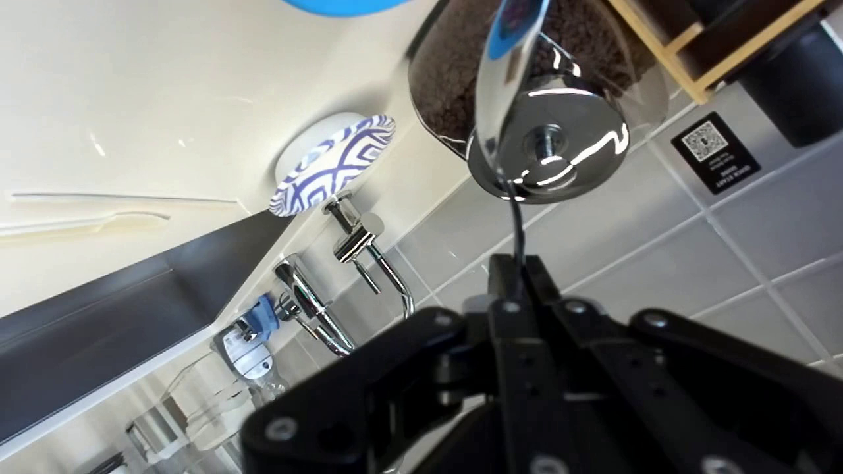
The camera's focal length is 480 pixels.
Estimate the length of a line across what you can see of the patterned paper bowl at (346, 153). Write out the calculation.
Actual size ≈ 14.6 cm
Edge pixels: (270, 205), (394, 124)
Size in pixels = √((394 - 270)² + (205 - 124)²) = 148 px
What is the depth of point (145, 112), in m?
0.276
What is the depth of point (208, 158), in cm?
37.3
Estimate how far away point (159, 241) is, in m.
0.439
